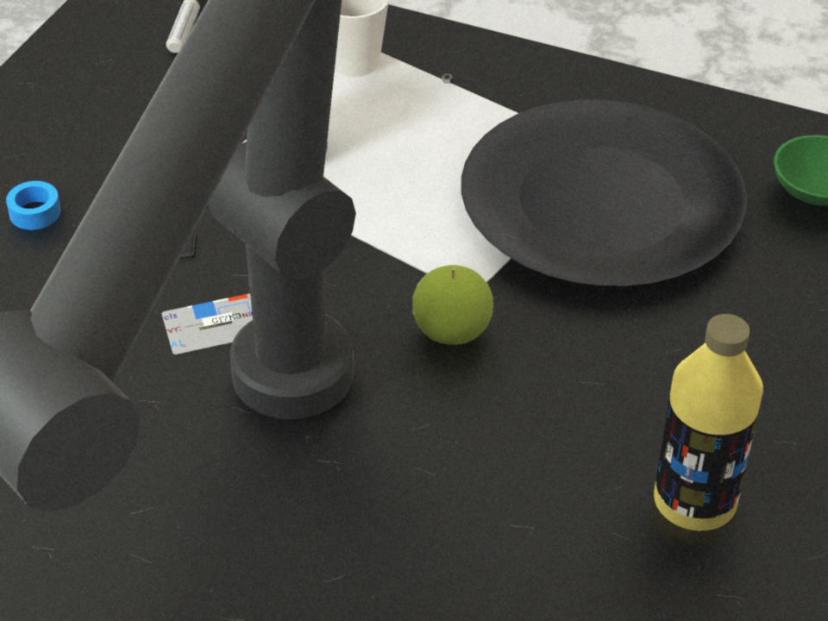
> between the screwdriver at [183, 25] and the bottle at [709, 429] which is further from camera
the screwdriver
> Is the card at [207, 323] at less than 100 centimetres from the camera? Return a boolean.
false
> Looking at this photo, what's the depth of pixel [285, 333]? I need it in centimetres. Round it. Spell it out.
one hundred thirty-three centimetres
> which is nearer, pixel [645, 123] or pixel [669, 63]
pixel [645, 123]
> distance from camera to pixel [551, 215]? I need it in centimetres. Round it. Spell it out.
one hundred fifty-five centimetres
